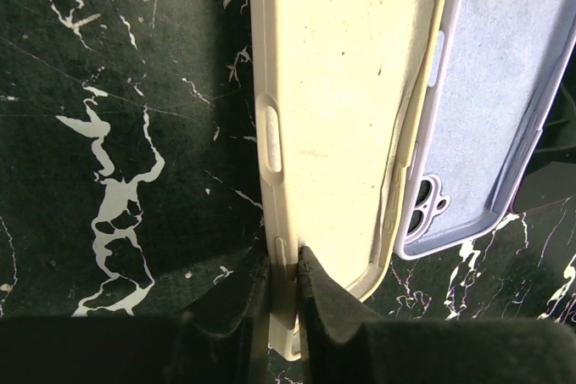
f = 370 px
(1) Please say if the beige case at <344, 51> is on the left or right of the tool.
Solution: right
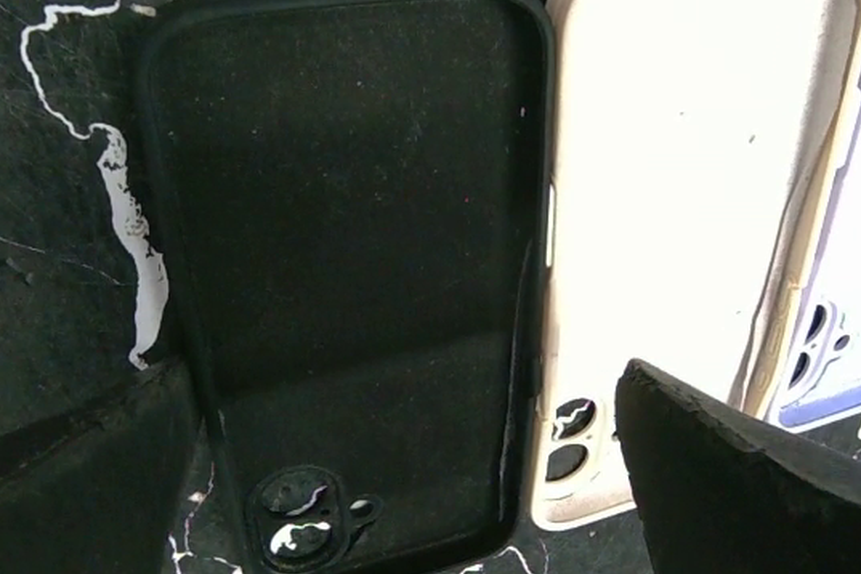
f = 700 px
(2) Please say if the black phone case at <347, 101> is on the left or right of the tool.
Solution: left
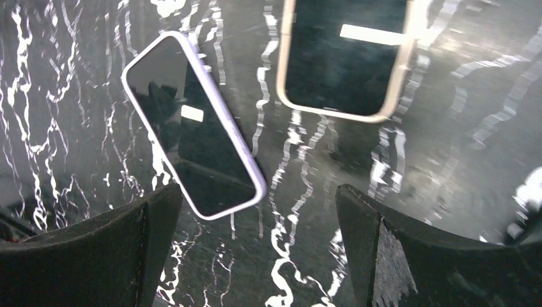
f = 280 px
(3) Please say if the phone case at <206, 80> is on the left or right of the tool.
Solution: left
